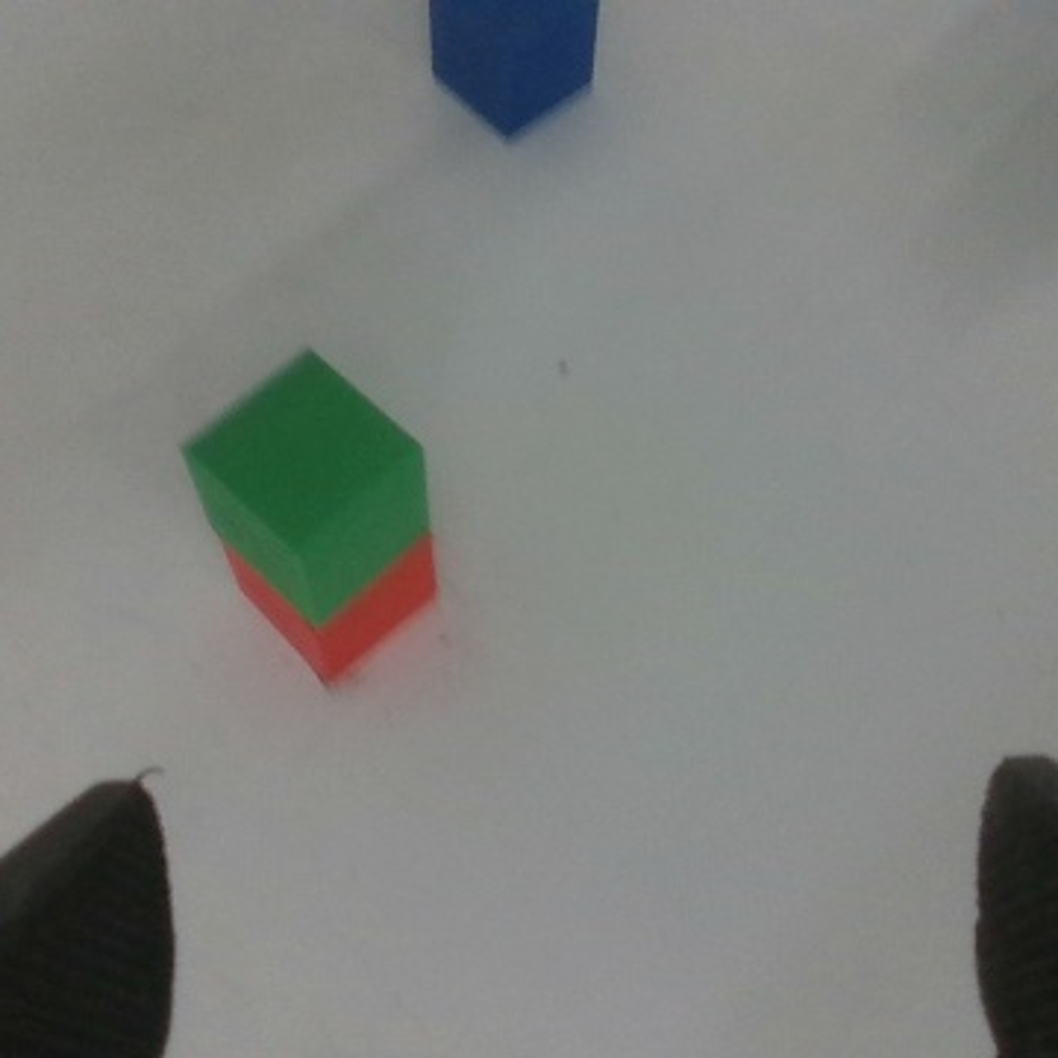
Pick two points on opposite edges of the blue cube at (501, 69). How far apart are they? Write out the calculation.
True span: about 6.7 cm
Edge pixels: (433, 69), (592, 69)
Span in the image = 592 - 433 = 159 px
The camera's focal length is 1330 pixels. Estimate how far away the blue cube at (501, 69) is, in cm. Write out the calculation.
Distance from the camera = focal length * true span / span in the image = 1330 * 6.7 / 159 = 56.0 cm
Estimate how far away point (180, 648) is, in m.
0.460
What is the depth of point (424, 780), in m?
0.439
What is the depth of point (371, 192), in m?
0.554
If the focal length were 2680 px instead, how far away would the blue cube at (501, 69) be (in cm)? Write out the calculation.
Distance from the camera = focal length * true span / span in the image = 2680 * 6.7 / 159 = 112.9 cm
